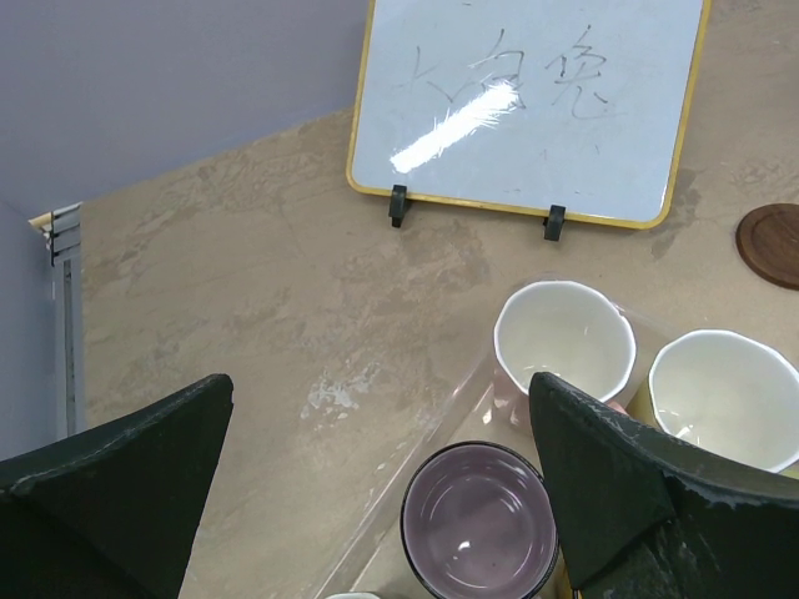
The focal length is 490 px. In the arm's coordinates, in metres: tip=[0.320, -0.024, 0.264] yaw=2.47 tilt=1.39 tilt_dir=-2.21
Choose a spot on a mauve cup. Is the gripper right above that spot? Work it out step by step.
Mauve cup: at (480, 518)
Going straight down, the gripper lands at: (432, 491)
Error right in the picture ≈ 0.027 m
Error up in the picture ≈ -0.013 m
Picture right, in the arm's axes = (cos(yaw), sin(yaw)) = (cos(2.47), sin(2.47)) = (-0.783, 0.622)
Picture up, in the arm's axes = (-sin(yaw), cos(yaw)) = (-0.622, -0.783)
Move = error right × picture right + error up × picture up = 0.027 × (-0.783, 0.622) + (-0.013) × (-0.622, -0.783) = (-0.013, 0.027) m
Target = tip + move = (0.320, -0.024) + (-0.013, 0.027) = (0.307, 0.003) m
Distance to move = √((-0.013)² + 0.027²) = 0.030 m
Lined up (within 0.02 m)? 0.030 ≥ 0.02, so no
